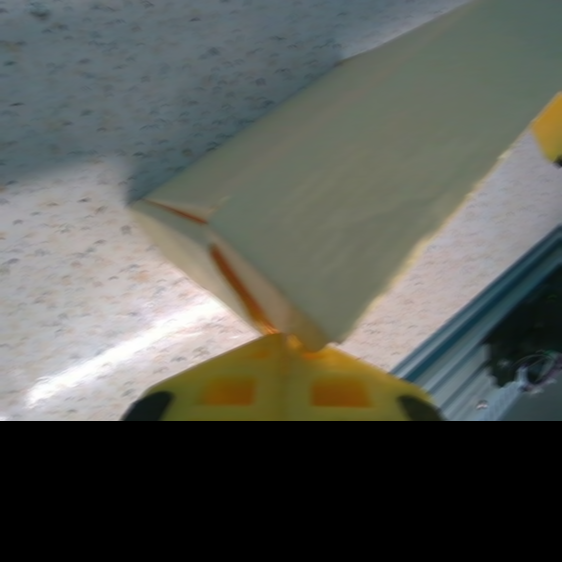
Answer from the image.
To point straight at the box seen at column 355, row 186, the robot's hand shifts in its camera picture up.
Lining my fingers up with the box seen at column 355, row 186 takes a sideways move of 1.8 cm right.
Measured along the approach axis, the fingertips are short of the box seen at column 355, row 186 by 2.0 cm.
